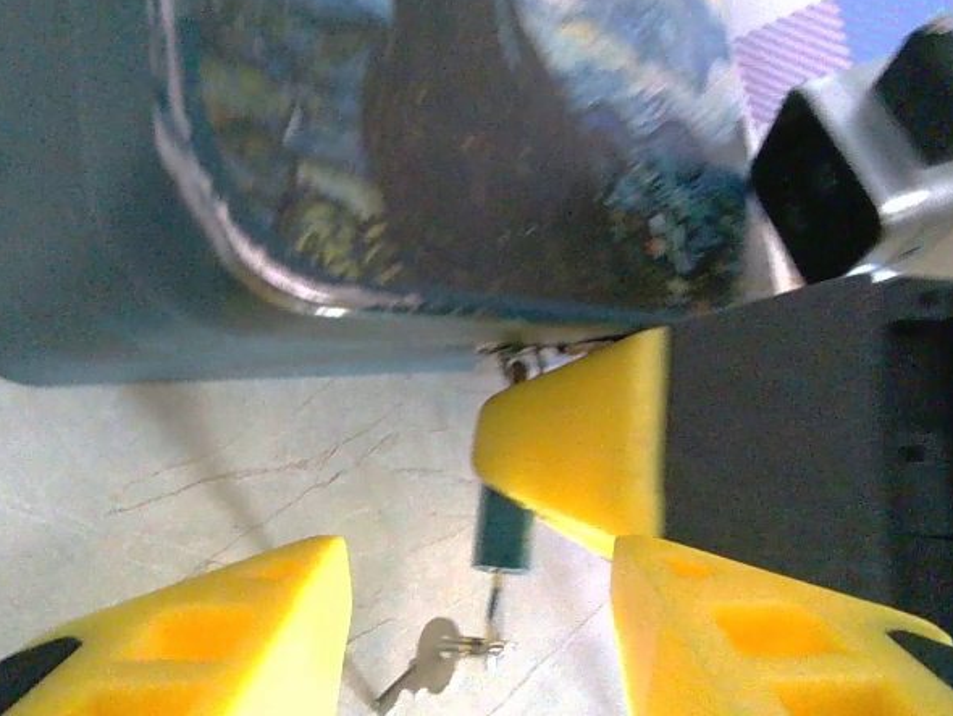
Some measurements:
The key @ <436, 650> is on the left or the right of the end effector?
Left
What left-right shift would put the TCP in line with the padlock @ <504, 526>?
Right by 0.5 cm
How far away along the pointing direction is the padlock @ <504, 526> from the gripper fingertips?
1.9 cm
wrist cam: the key @ <436, 650> above or below the jaws' center line, how far
Down by 6.4 cm
Along the approach direction, how far must the gripper still advance to reach the key @ <436, 650>?
3.5 cm
